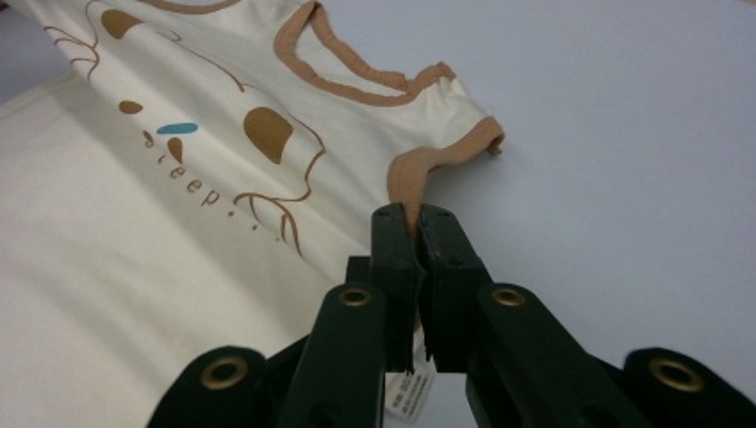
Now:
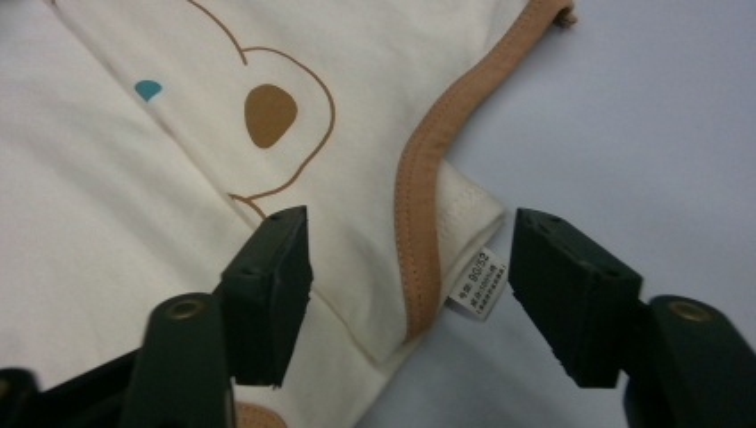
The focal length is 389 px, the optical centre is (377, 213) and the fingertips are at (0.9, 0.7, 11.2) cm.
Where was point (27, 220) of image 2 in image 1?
[24, 350]
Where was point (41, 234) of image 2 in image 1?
[36, 363]
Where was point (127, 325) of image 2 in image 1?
out of view
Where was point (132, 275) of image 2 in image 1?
[118, 399]
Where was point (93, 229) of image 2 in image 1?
[84, 356]
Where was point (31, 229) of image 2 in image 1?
[26, 358]
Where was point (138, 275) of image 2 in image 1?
[123, 399]
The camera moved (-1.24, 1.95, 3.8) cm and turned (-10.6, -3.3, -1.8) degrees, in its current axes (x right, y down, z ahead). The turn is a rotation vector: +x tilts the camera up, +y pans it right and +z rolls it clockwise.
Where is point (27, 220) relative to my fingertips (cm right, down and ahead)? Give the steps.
Same point in image 1: (24, 350)
Lens distortion: small
Without the rotation = (24, 350) rotated by (10.6, 3.3, 1.8) degrees = (74, 259)
Shift in x = 74 − 27 = 47 px
Pixels from centre = 74 − 377 = -303 px
Depth = (focal length × move right − pixels from centre × move ahead) ÷ shift = (389 × (-1.24) − (-303) × 3.8) ÷ 47 = (-482.36 − (-1151.4)) ÷ 47 = 669.04 ÷ 47 = 14.2 cm
Right of the camera = (x − centre x) × depth ÷ focal length = (27 − 377) × 14.2 ÷ 389 = -12.8 cm
Down from the camera = (y − centre y) × depth ÷ focal length = (220 − 213) × 14.2 ÷ 389 = 0.3 cm
From the fingertips = (right, down, depth) − fingertips = (-12.8, 0.3, 14.2) − (0.9, 0.7, 11.2) = (-13.7, -0.4, 3.0) cm
Between the fingers? no
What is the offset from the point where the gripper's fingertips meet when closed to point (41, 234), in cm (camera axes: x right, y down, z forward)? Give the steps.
Same point in image 1: (36, 363)
Lens distortion: small
Without the rotation = (36, 363) rotated by (10.6, 3.3, 1.8) degrees = (85, 271)
Shift in x = 85 − 41 = 44 px
Pixels from centre = 85 − 377 = -292 px
Depth = (focal length × move right − pixels from centre × move ahead) ÷ shift = (389 × (-1.24) − (-292) × 3.8) ÷ 44 = (-482.36 − (-1109.6)) ÷ 44 = 627.24 ÷ 44 = 14.3 cm
Right of the camera ≈ -12.5 cm
Down from the camera ≈ 0.8 cm
From the fingertips = (right, down, depth) − fingertips = (-12.5, 0.8, 14.3) − (0.9, 0.7, 11.2) = (-13.4, 0.1, 3.1) cm
Between the fingers? no
